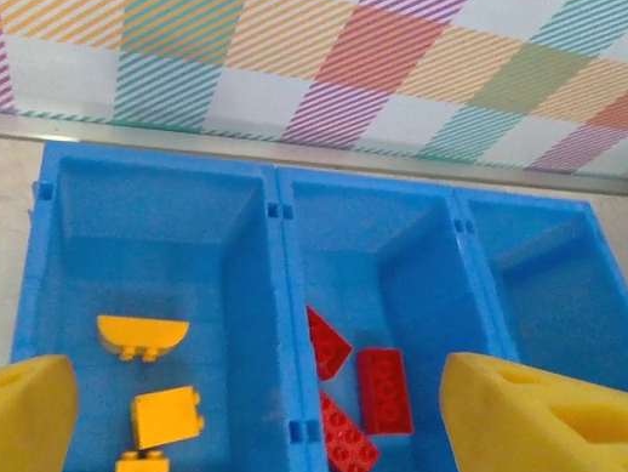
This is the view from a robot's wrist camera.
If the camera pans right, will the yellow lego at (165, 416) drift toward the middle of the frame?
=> no
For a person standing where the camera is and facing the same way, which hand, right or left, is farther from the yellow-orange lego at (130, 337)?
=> right
